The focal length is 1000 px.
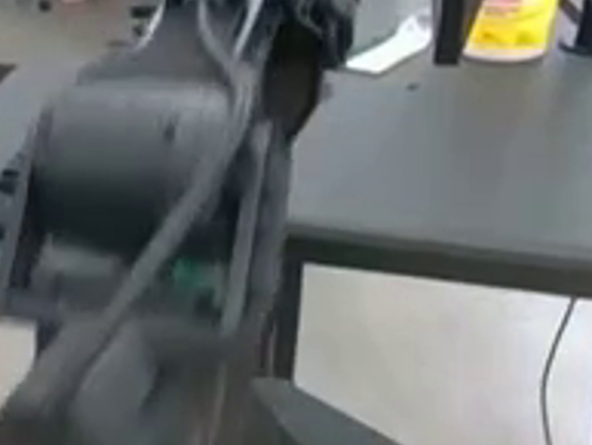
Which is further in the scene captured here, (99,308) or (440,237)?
(440,237)

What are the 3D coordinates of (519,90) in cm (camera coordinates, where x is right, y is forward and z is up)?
(22.9, 118.6, 14.2)

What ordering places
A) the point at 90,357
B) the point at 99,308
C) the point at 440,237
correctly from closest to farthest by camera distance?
the point at 90,357 → the point at 99,308 → the point at 440,237

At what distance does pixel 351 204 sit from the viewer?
0.918 m

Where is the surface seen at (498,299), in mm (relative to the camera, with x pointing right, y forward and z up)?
(471, 2662, -191)

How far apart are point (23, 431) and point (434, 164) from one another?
0.794 metres

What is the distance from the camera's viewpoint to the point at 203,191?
0.292 meters

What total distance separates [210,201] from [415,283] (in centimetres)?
242.0

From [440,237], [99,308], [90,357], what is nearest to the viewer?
[90,357]

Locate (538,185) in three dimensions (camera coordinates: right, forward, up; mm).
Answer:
(206, 983, 32)

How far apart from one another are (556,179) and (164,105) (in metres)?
0.743

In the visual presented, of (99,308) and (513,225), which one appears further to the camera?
(513,225)

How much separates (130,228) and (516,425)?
6.651 feet

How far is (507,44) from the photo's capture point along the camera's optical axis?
4.159 feet

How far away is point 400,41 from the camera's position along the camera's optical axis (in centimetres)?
131.0

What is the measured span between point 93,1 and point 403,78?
373.8cm

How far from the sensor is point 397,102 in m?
1.131

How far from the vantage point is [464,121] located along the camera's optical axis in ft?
3.608

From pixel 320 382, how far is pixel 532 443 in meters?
0.431

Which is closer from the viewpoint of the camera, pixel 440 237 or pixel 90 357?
pixel 90 357

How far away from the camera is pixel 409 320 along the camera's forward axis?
252.8 centimetres

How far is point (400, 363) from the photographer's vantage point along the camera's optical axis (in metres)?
2.370

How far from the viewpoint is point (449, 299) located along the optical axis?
2642mm
